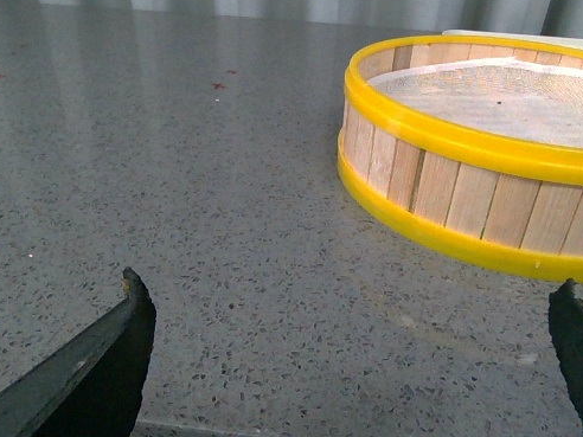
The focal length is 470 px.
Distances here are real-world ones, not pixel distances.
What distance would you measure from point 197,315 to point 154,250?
0.052m

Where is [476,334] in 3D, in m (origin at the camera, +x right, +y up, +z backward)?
(0.077, -0.048, -0.193)

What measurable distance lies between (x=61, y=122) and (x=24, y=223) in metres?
0.144

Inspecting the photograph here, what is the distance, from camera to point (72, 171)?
0.301 meters

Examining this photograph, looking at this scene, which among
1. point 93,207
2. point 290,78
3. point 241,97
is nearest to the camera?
point 93,207

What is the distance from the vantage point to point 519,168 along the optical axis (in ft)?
0.650

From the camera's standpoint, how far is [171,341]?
0.187 metres

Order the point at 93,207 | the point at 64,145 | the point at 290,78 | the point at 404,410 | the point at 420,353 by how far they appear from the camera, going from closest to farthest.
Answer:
the point at 404,410, the point at 420,353, the point at 93,207, the point at 64,145, the point at 290,78

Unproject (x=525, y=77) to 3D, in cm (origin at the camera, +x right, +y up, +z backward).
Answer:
(18.9, 11.4, -37.1)

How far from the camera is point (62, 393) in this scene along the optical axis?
0.070 meters

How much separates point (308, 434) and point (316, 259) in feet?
0.299

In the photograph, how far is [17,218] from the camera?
255mm

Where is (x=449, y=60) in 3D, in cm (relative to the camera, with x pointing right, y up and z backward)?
(12.8, 12.8, -37.5)

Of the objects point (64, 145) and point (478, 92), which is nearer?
point (64, 145)

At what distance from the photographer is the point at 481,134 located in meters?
0.202

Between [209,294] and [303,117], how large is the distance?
0.220 metres

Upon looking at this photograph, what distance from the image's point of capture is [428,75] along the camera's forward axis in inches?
14.65

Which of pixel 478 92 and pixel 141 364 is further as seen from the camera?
pixel 478 92

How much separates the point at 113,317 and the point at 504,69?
14.99 inches

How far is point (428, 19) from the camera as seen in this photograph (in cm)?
71.2

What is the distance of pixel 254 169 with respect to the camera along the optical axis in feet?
1.011

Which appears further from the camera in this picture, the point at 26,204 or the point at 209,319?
the point at 26,204

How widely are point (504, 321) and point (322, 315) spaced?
0.255 ft
